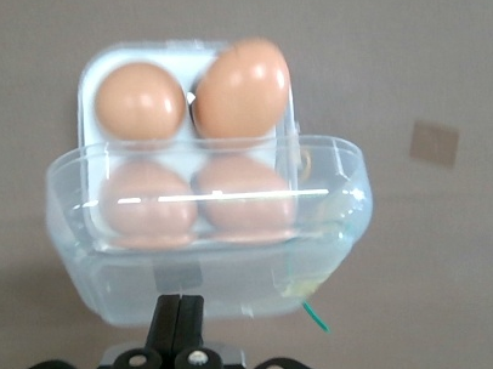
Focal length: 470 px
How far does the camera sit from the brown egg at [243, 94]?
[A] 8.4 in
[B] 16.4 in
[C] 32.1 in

[A]

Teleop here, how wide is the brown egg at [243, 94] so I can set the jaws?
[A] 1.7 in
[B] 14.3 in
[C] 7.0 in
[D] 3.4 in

[A]

